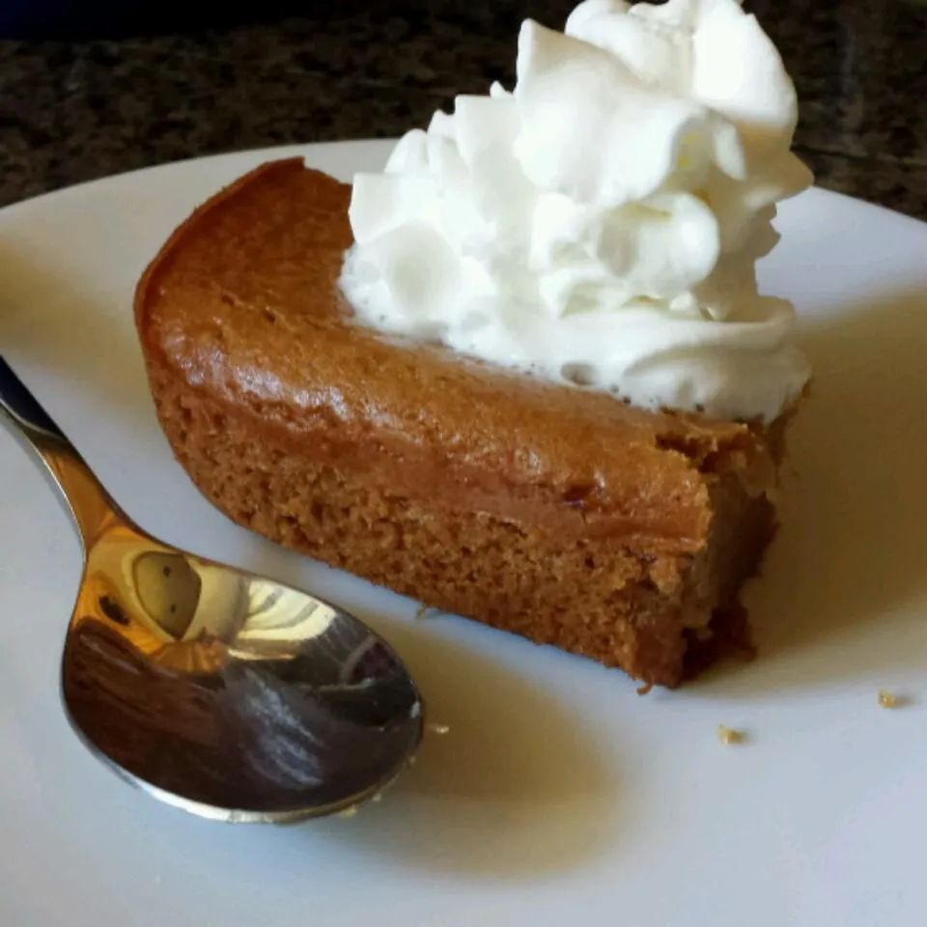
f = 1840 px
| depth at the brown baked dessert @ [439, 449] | 0.240 meters. |
